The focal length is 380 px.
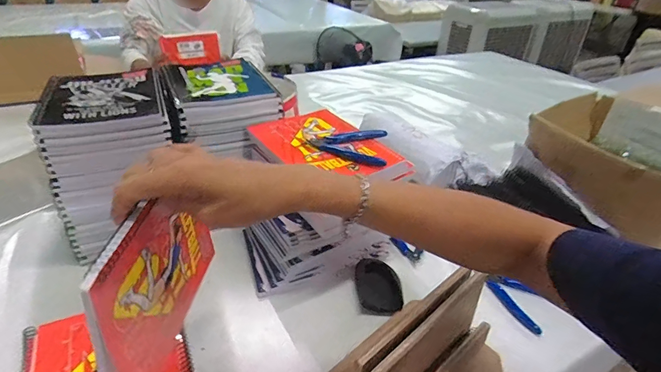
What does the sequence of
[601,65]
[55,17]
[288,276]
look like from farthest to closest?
[55,17], [601,65], [288,276]

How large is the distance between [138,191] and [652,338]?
0.376m

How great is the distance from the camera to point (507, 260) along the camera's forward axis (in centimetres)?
34.2

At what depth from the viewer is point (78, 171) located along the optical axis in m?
0.511

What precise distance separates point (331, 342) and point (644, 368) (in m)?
0.320

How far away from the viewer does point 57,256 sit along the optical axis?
0.585m

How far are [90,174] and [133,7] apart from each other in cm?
84.9

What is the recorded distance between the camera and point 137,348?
298 millimetres

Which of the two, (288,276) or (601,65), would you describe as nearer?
(288,276)

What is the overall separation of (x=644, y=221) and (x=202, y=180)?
2.405ft

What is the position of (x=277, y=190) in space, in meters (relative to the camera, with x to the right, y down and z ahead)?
(-0.041, 0.004, 0.297)

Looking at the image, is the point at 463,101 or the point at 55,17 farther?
the point at 55,17

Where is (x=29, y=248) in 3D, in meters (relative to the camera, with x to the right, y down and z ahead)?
(-0.464, 0.097, 0.595)

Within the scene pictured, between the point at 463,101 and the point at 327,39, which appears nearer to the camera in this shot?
the point at 463,101

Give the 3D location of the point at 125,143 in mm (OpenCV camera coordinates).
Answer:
(-275, -58, 518)

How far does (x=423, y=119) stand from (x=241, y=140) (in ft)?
2.023

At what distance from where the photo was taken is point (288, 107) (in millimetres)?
865

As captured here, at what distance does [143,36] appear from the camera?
1129mm

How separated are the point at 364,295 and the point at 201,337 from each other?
223 millimetres

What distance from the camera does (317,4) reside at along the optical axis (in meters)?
2.423

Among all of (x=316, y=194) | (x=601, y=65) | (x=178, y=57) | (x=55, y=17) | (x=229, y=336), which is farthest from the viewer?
(x=55, y=17)

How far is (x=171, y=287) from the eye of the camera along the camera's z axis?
0.355m

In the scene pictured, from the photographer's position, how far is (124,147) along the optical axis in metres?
0.519
